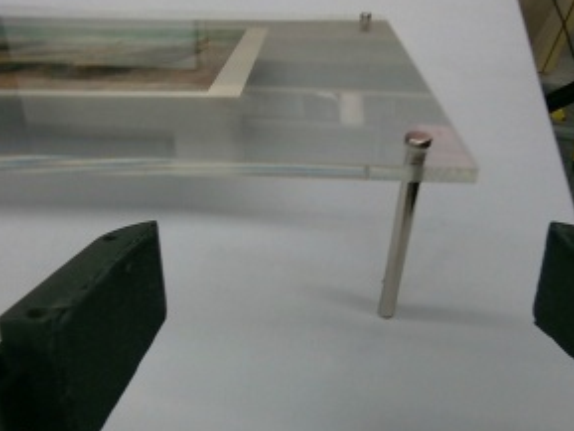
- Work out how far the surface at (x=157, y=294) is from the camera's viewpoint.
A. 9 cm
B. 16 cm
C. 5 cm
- A
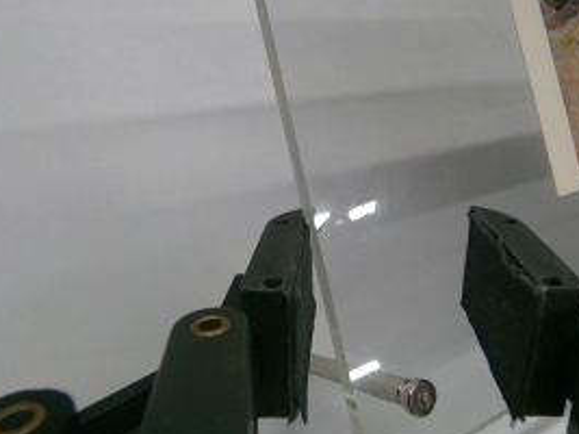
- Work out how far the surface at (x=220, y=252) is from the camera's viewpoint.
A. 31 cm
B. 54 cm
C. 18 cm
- C
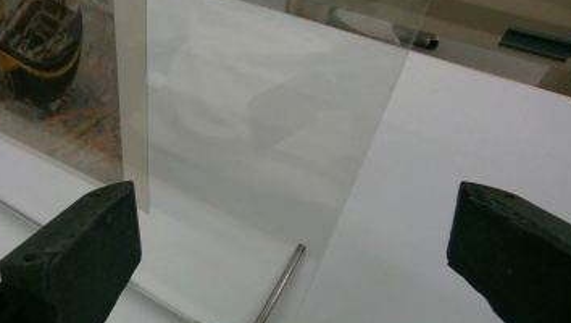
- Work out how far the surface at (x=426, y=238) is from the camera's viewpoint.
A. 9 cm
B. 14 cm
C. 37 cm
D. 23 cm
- D
